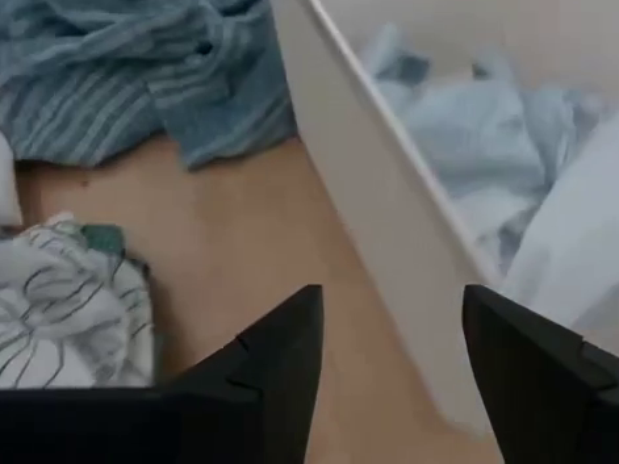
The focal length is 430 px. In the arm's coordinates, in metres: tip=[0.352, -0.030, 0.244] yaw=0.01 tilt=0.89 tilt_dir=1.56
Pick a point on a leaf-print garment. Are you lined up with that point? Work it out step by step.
Leaf-print garment: at (41, 301)
Spot straight below the gripper: (356, 419)
Offset right in the image ≈ -0.190 m
Offset up in the image ≈ 0.048 m
Image right, in the arm's axes = (cos(yaw), sin(yaw)) = (cos(0.01), sin(0.01)) = (1.000, 0.010)
Image up, in the arm's axes = (-sin(yaw), cos(yaw)) = (-0.010, 1.000)
Move = offset right × image right + offset up × image up = -0.190 × (1.000, 0.010) + 0.048 × (-0.010, 1.000) = (-0.190, 0.046) m
New position = tip + move = (0.352, -0.030) + (-0.190, 0.046) = (0.162, 0.016) m
Length of the move = √((-0.190)² + 0.046²) = 0.195 m
Lined up (within 0.02 m)? 0.195 ≥ 0.02, so no
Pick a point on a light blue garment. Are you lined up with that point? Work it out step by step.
Light blue garment: at (126, 65)
Spot straight below the gripper: (356, 419)
Offset right in the image ≈ -0.228 m
Offset up in the image ≈ 0.305 m
Image right, in the arm's axes = (cos(yaw), sin(yaw)) = (cos(0.01), sin(0.01)) = (1.000, 0.010)
Image up, in the arm's axes = (-sin(yaw), cos(yaw)) = (-0.010, 1.000)
Move = offset right × image right + offset up × image up = -0.228 × (1.000, 0.010) + 0.305 × (-0.010, 1.000) = (-0.231, 0.303) m
New position = tip + move = (0.352, -0.030) + (-0.231, 0.303) = (0.121, 0.273) m
Length of the move = √((-0.231)² + 0.303²) = 0.381 m
Lined up (within 0.02 m)? 0.381 ≥ 0.02, so no
